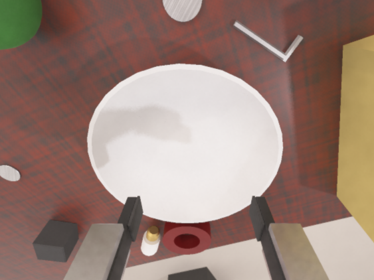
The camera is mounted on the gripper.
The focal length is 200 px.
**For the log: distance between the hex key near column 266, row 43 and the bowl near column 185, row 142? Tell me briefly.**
Roughly 102 millimeters.

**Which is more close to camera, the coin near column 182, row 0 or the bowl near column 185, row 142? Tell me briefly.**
The coin is the nearer one.

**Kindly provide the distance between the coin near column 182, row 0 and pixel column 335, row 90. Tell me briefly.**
That's roughly 135 millimeters.

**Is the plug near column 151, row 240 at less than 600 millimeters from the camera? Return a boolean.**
true

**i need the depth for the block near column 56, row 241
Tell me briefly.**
Roughly 234 millimeters.

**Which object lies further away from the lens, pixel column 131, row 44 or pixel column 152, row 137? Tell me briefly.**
Pixel column 152, row 137 is further away.

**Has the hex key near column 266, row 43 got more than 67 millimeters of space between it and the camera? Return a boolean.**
true

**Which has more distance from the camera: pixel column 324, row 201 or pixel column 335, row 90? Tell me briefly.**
Farther: pixel column 324, row 201

